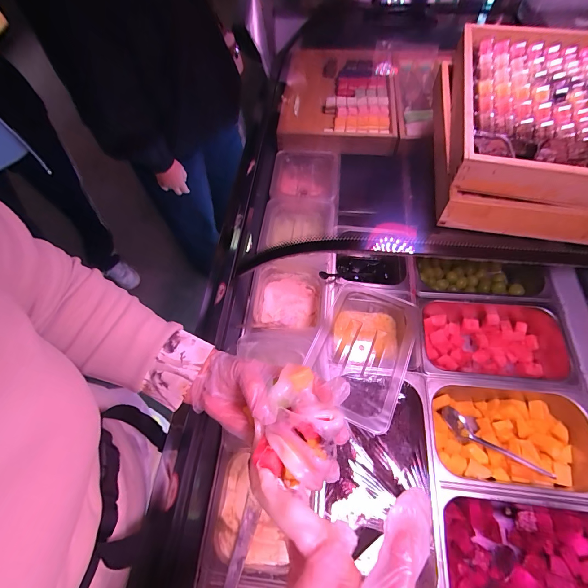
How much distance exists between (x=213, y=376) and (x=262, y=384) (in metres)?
0.067

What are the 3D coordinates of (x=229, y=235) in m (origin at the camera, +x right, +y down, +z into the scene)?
(-0.259, -0.234, 1.282)

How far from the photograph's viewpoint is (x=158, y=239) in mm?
1692

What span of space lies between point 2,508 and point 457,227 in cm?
60.5

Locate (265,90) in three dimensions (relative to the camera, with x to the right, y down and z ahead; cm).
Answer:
(-9.5, -66.9, 105.9)

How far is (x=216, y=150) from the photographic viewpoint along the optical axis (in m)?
1.132

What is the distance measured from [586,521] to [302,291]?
23.61 inches

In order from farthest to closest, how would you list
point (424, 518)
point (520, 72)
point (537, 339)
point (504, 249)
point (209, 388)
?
point (537, 339)
point (520, 72)
point (504, 249)
point (209, 388)
point (424, 518)

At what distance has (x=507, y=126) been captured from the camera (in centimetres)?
49.7

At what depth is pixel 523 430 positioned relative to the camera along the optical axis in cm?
54.6

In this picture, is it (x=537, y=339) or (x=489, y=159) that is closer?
(x=489, y=159)

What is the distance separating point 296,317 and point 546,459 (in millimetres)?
500

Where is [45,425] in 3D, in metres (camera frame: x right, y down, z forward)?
(-0.180, 0.095, 0.233)

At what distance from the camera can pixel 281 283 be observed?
73.3cm

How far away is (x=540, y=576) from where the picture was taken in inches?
18.34

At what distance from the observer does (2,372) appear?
0.210 m

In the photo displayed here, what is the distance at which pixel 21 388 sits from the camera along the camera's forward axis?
0.219 metres

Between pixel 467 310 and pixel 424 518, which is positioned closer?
pixel 424 518

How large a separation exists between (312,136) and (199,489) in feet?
2.565

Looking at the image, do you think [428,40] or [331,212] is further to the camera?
[428,40]

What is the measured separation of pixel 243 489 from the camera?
513mm

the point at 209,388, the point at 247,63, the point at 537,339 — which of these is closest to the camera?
the point at 209,388

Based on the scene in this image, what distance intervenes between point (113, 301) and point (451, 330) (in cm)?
62.6
